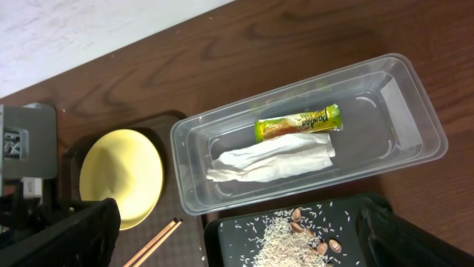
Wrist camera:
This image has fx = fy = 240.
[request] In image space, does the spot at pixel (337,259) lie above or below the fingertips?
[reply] below
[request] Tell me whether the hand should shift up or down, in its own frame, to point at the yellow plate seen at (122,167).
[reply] down
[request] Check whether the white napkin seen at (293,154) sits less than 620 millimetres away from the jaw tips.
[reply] yes
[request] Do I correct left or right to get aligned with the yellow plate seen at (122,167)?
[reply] left
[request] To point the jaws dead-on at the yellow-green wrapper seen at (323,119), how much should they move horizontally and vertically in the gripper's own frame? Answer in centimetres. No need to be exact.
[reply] right by 13 centimetres and down by 6 centimetres
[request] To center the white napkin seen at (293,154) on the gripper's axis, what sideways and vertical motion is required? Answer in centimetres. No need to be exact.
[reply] right by 9 centimetres and down by 11 centimetres
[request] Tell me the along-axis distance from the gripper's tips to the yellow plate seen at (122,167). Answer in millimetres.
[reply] 328 millimetres
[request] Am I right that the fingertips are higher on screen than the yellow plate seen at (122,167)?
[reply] no
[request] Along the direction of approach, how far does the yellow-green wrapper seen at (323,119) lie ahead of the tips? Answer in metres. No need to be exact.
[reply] 0.27 metres
